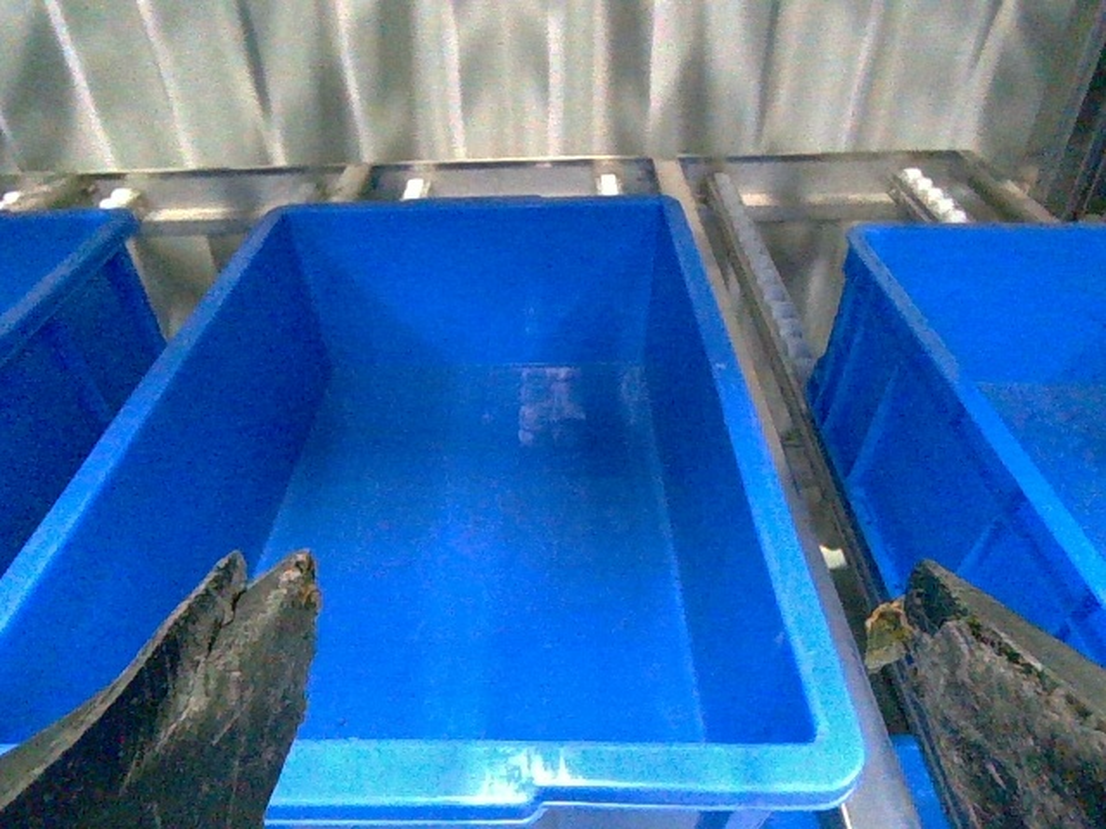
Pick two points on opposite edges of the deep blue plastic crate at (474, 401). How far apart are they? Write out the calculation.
Real size ≈ 35.6 cm
Edge pixels: (49, 519), (785, 504)
Size in pixels = √((785 - 49)² + (519 - 504)²) = 736 px
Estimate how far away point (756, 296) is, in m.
0.73
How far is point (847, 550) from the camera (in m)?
0.51
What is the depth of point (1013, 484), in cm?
35.7
